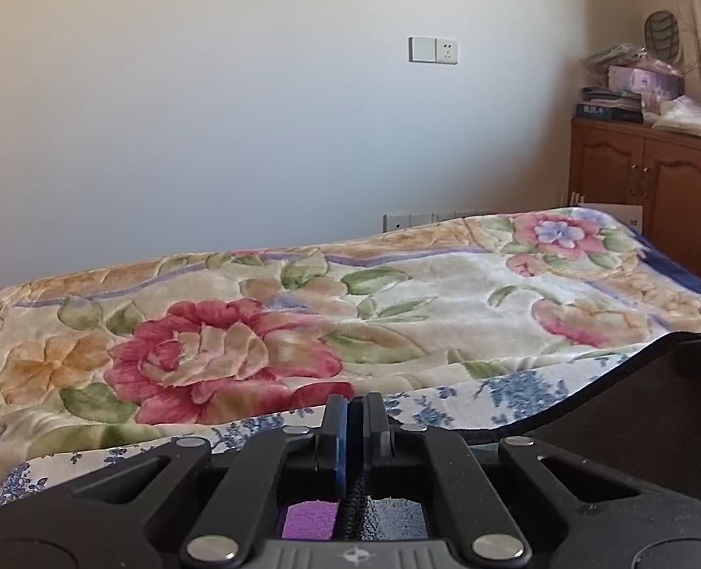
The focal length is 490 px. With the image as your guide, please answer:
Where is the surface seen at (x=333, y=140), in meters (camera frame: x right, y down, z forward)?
(-0.053, -0.457, 1.490)

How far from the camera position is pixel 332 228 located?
5.225 ft

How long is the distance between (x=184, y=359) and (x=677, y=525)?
0.521m

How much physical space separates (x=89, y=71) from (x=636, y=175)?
176.9 cm

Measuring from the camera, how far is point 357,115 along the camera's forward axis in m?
1.477

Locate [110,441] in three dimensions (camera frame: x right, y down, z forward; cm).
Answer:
(-20.4, 13.2, 35.8)

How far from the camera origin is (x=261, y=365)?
510mm

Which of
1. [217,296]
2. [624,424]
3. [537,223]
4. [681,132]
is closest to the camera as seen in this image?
[624,424]

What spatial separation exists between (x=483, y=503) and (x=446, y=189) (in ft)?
5.372

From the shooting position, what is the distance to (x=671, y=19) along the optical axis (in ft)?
4.511

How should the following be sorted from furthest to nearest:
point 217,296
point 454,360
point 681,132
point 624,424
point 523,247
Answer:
point 681,132
point 523,247
point 217,296
point 454,360
point 624,424

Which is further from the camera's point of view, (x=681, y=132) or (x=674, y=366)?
(x=681, y=132)

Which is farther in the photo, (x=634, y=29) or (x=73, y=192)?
(x=634, y=29)

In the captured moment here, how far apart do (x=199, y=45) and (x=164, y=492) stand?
4.879ft

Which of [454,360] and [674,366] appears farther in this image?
[454,360]

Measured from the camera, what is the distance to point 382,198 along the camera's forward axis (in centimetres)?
159.5

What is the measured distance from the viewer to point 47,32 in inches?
44.17

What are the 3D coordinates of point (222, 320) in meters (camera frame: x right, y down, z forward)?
(-0.162, 0.046, 0.599)

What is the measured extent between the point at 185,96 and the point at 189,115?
0.063m

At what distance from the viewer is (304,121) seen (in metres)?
1.446

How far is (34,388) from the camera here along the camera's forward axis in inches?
17.64

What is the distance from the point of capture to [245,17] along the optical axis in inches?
50.48

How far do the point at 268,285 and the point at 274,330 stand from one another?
0.124m
